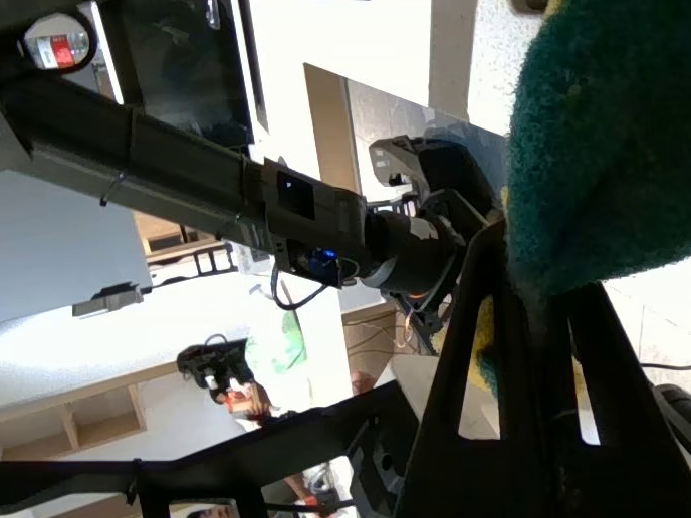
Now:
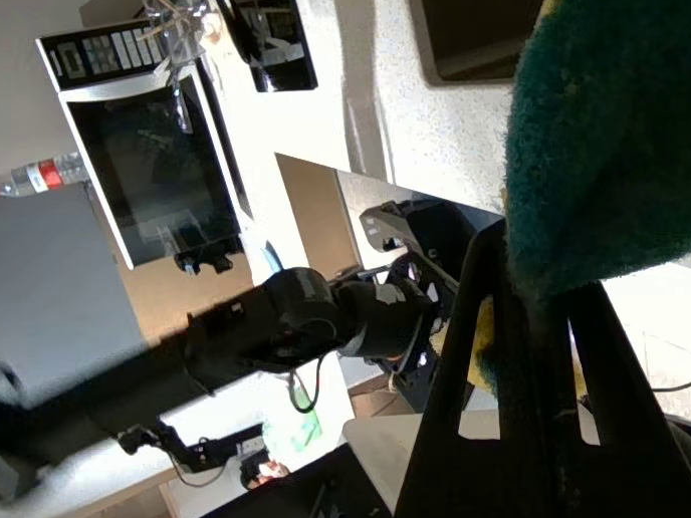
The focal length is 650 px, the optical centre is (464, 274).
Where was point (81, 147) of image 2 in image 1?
[100, 29]
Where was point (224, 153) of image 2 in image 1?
[248, 56]
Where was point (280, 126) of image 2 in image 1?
[319, 37]
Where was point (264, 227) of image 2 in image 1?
[277, 141]
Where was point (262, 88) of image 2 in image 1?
out of view
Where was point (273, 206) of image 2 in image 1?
[290, 120]
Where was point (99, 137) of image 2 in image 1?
[120, 19]
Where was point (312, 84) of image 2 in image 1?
out of view
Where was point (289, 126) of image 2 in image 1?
[331, 38]
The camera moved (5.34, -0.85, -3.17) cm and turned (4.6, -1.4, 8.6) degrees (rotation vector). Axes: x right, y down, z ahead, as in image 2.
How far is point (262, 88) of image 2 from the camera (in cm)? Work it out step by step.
In image 1: out of view, so can't triangulate
Estimated depth ≈ 101.8 cm
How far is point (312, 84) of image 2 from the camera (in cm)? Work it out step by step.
In image 1: out of view, so can't triangulate
Estimated depth ≈ 78.3 cm
